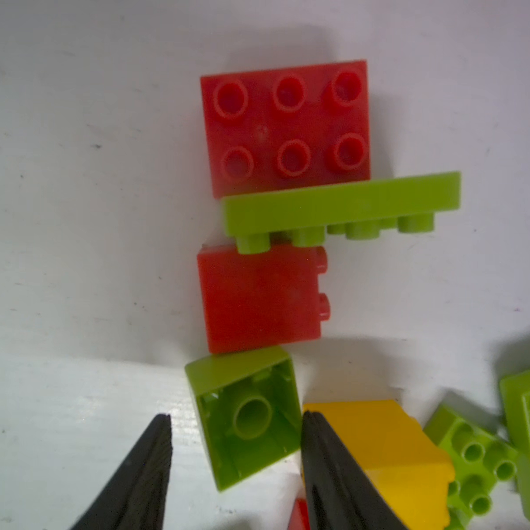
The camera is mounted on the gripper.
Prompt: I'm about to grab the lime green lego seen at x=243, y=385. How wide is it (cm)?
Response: 3.1 centimeters

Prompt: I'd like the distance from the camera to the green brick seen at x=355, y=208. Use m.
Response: 0.078 meters

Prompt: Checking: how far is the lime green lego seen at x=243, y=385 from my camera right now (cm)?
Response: 9.4 centimeters

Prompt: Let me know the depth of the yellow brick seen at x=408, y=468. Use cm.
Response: 9.1 centimeters

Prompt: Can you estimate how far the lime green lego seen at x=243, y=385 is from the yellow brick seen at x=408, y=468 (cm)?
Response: 5.6 centimeters

